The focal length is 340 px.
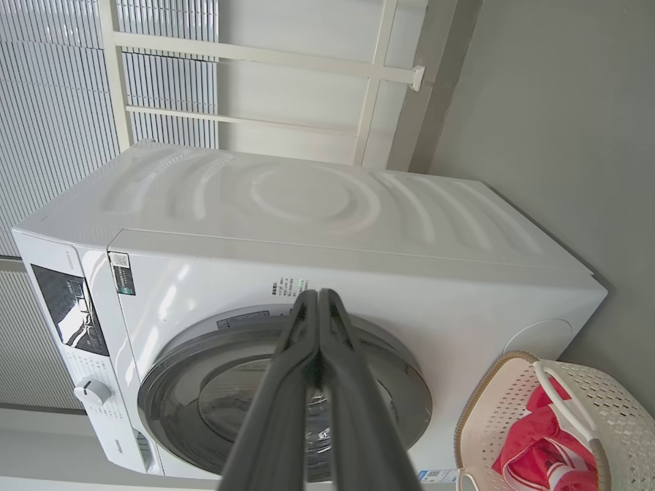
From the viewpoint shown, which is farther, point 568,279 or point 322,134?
point 322,134

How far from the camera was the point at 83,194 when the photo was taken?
0.47 metres

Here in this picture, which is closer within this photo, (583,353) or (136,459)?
(583,353)

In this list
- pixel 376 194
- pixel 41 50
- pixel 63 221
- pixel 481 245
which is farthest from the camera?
pixel 41 50

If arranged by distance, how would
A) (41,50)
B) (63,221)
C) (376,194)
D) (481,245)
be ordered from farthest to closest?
(41,50), (376,194), (481,245), (63,221)

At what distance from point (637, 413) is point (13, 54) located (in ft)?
5.49

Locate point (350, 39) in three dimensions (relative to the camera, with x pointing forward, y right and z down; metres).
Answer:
(1.022, 0.068, -0.633)

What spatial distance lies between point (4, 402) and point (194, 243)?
2.40 meters

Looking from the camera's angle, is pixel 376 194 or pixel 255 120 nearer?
pixel 376 194

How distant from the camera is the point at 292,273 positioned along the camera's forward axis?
407mm

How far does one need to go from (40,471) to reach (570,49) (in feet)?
8.75

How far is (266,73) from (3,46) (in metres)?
0.84

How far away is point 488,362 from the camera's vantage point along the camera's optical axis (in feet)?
1.70

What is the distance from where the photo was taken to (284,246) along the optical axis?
17.16 inches

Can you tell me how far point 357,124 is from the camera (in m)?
1.10

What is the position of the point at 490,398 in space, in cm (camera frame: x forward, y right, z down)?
(55.2, 26.2, 24.7)

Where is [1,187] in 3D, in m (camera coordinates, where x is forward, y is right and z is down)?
(1.166, -1.250, -0.224)

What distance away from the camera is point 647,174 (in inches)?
16.92

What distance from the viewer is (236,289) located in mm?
416

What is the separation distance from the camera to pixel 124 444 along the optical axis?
60.3 cm

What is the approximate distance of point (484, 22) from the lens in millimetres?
820

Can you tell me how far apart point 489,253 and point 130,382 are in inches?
22.81

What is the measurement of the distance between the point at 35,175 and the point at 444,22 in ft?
4.82
